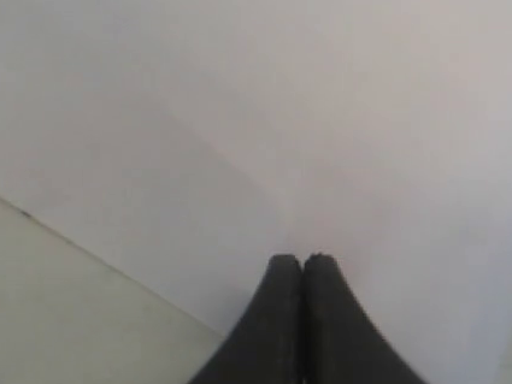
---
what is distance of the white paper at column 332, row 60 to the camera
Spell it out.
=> fourteen centimetres
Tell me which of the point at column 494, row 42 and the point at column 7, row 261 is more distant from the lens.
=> the point at column 494, row 42
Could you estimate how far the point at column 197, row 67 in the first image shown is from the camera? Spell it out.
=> thirteen centimetres
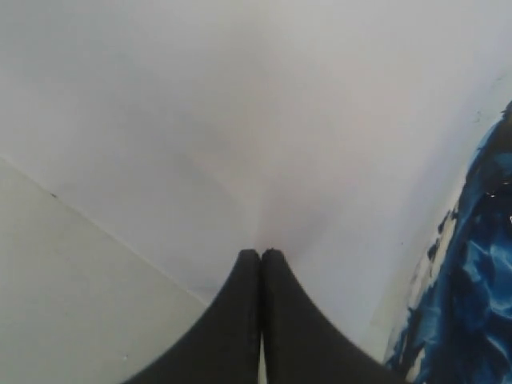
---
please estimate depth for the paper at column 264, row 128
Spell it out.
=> fourteen centimetres
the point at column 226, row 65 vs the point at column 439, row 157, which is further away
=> the point at column 439, row 157
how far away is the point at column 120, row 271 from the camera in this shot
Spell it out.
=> twelve centimetres
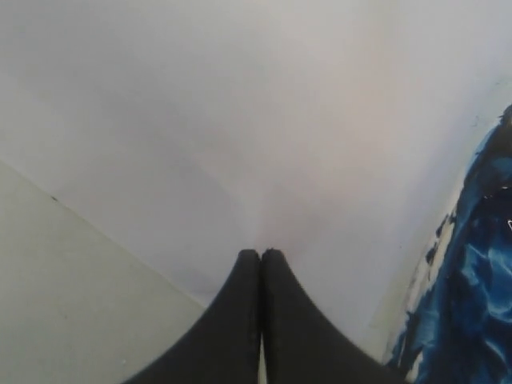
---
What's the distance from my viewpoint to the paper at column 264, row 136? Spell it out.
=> fourteen centimetres
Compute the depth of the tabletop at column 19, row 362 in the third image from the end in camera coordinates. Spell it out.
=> eleven centimetres
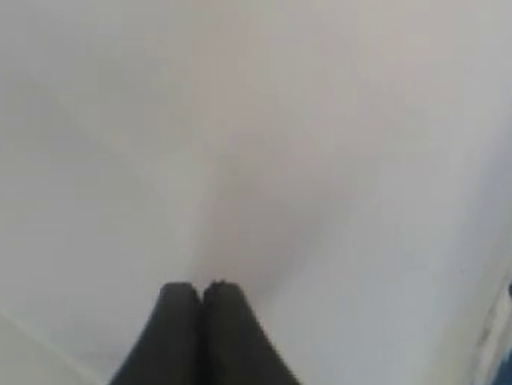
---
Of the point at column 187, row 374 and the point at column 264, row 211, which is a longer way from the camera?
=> the point at column 264, row 211
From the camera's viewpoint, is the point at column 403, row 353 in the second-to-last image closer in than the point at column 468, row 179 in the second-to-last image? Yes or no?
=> yes
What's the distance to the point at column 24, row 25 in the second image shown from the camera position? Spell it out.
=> twelve centimetres
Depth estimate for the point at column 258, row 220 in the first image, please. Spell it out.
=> thirteen centimetres
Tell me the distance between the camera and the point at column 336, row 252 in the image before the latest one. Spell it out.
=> fifteen centimetres
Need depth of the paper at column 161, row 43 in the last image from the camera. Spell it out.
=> fourteen centimetres
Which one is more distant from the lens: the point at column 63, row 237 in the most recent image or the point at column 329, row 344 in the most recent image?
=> the point at column 329, row 344 in the most recent image
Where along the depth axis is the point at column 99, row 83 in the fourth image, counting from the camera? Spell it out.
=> thirteen centimetres
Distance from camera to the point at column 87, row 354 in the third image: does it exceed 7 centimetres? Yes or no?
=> yes
